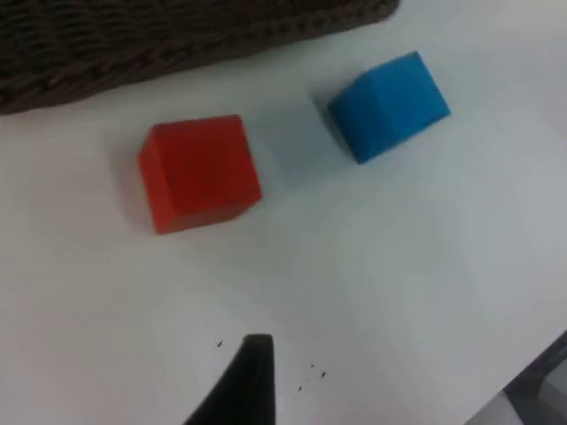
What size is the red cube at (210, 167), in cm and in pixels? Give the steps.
Actual span ≈ 6.3 cm
Edges: (145, 184), (250, 157)
Apparent span = √((250 − 145)² + (184 − 157)²) = 108 px
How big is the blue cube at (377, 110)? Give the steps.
Actual span ≈ 6.8 cm
Edges: (341, 131), (432, 79)
Apparent span = √((432 − 341)² + (131 − 79)²) = 105 px
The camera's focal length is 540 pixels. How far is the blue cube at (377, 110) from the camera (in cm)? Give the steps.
Depth = focal length × actual span ÷ apparent span = 540 × 6.8 ÷ 105 = 35.0 cm
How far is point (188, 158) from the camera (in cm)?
27.9
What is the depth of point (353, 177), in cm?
37.7
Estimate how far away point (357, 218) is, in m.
0.369
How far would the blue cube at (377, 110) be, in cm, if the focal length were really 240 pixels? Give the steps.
Depth = focal length × actual span ÷ apparent span = 240 × 6.8 ÷ 105 = 15.5 cm
